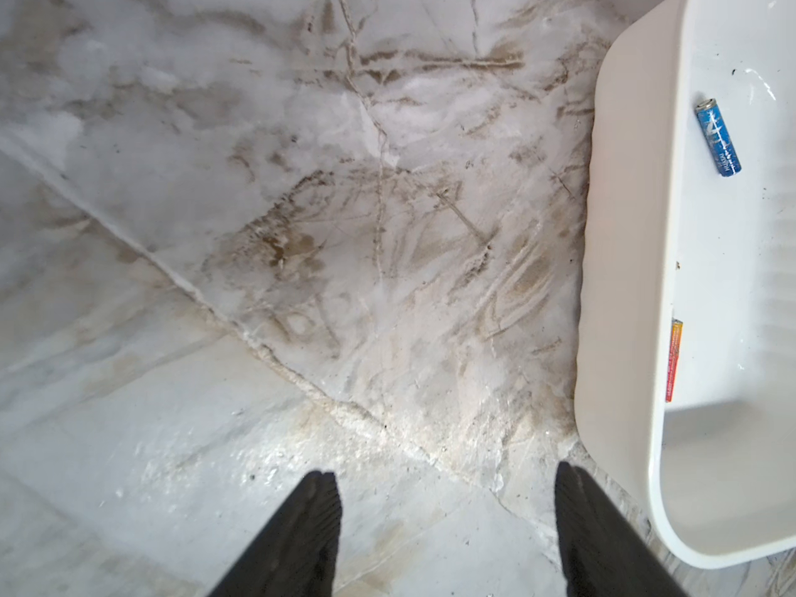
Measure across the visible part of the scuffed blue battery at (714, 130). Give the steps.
Real size ~ 4.3 cm
Edges: (703, 101), (732, 174)
Size in the image = sqrt((732 - 703)**2 + (174 - 101)**2) = 79 px
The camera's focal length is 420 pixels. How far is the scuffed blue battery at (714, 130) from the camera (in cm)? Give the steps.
Depth = focal length * real size / size in the image = 420 * 4.3 / 79 = 22.9 cm
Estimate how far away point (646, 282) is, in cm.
16.6
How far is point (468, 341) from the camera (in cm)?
20.2
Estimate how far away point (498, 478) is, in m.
0.212
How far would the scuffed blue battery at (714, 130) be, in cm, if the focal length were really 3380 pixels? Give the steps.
Depth = focal length * real size / size in the image = 3380 * 4.3 / 79 = 184.0 cm
